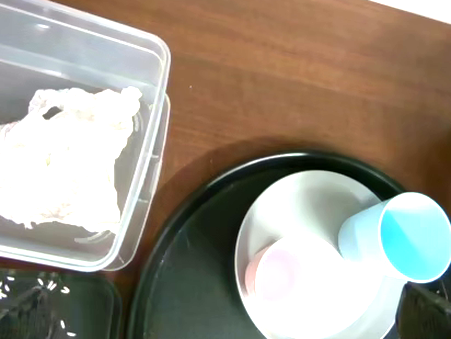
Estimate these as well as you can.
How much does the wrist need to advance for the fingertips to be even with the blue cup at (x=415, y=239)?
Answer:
214 mm
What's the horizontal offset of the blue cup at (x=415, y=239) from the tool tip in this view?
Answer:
right by 182 mm
